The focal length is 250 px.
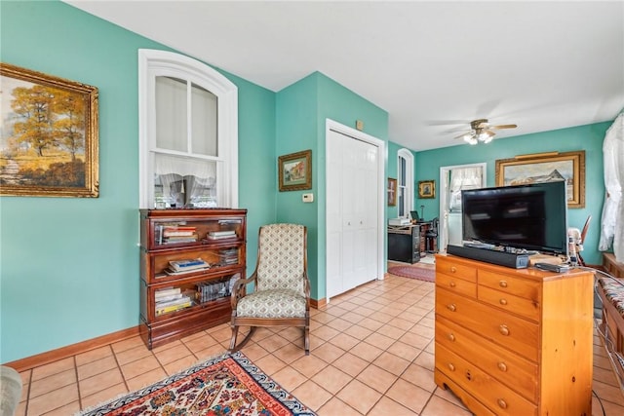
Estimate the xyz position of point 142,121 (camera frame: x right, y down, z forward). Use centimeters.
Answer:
(-165, -85, 241)

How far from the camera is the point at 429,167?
7.07 metres

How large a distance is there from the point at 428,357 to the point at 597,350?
1.57m

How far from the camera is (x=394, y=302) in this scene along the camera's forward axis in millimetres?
3283

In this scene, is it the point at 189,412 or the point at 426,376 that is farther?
the point at 426,376

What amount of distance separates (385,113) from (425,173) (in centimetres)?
350

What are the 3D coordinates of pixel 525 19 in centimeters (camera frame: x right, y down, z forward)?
(185, -164, 216)

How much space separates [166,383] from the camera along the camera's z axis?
1754 mm

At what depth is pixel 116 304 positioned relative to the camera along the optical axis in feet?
7.60

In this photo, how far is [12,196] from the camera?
1.85 meters

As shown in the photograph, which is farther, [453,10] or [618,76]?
[618,76]

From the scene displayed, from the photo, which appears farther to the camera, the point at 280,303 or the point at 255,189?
the point at 255,189

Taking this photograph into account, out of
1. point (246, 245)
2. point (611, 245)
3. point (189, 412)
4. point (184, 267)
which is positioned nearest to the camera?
point (189, 412)

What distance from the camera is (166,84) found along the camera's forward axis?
2.71 metres

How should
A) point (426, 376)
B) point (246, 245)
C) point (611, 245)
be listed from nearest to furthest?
point (426, 376) < point (246, 245) < point (611, 245)

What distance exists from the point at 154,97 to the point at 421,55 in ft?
9.47

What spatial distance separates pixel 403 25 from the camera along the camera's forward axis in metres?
2.24

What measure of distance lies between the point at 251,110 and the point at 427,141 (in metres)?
4.81

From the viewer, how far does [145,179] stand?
8.00 feet

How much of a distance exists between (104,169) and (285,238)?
1793mm

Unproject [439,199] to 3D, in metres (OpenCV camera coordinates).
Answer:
(3.51, -0.24, 6.83)

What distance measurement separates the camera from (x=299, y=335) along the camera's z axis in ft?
8.01

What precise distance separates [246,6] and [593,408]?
375cm
